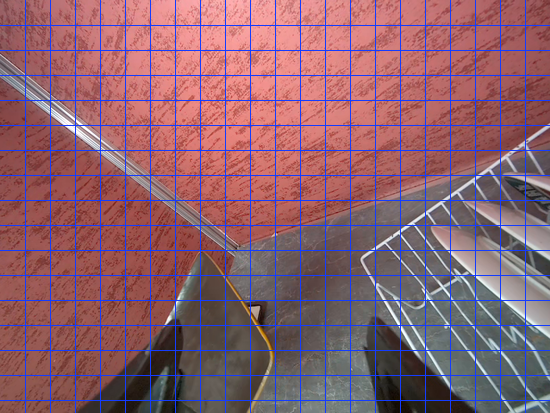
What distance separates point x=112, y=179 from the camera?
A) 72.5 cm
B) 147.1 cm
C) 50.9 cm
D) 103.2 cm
A
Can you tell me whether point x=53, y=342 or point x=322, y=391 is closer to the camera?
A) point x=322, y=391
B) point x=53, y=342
A
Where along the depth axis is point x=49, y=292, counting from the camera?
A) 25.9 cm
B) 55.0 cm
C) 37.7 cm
B
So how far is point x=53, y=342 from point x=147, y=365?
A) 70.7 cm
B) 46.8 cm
A
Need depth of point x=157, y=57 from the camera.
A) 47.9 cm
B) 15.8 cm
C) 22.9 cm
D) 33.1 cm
A
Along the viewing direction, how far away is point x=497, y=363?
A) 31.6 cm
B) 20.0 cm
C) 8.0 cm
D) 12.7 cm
A
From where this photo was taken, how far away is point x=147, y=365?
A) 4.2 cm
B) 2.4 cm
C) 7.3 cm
C
